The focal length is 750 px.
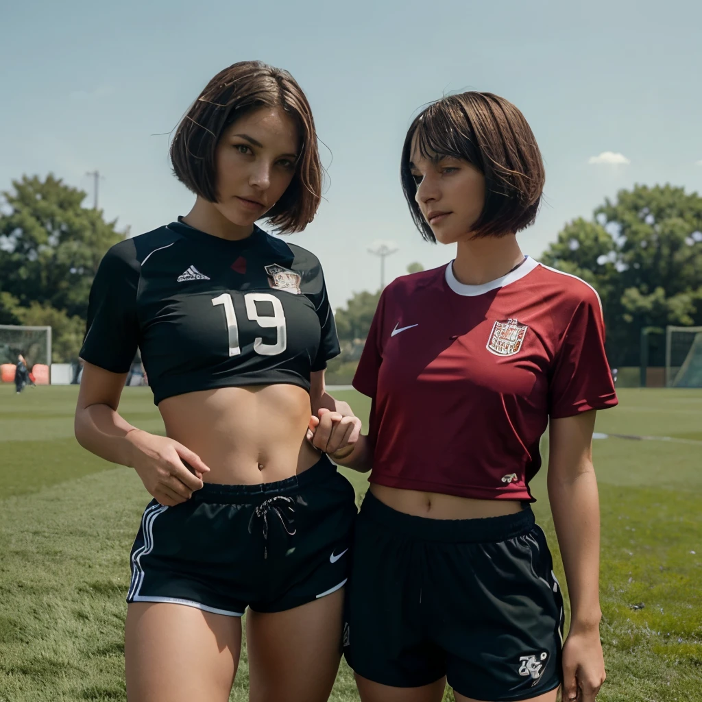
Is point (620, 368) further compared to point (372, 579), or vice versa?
point (620, 368)

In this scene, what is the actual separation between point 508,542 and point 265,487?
2.25 ft

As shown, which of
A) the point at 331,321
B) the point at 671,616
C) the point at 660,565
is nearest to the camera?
the point at 331,321

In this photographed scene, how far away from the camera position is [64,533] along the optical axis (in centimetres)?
648

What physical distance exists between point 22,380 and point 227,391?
2941 cm

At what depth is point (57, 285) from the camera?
47156 mm

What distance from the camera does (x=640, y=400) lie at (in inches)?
1108

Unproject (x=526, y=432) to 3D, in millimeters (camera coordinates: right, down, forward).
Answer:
(487, 225, 2088)

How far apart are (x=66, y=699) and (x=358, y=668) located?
2.26m

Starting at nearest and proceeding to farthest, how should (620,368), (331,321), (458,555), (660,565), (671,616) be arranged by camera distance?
(458,555) → (331,321) → (671,616) → (660,565) → (620,368)

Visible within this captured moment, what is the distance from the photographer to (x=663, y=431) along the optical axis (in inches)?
626

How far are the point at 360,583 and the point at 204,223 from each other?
1178 millimetres

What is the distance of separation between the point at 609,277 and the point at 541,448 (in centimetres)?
5013

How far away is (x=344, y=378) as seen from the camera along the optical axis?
40219 mm

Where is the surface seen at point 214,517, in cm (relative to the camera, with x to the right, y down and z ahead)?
(-38, 46, 207)

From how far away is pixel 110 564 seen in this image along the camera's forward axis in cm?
559

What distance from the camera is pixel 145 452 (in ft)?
6.65

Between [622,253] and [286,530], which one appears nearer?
[286,530]

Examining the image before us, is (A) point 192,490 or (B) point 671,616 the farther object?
(B) point 671,616

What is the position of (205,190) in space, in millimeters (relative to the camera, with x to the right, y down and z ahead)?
(-440, -485, 2273)

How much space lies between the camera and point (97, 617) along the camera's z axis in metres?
4.72

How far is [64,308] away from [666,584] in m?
46.4

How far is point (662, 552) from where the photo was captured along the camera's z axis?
20.7 feet
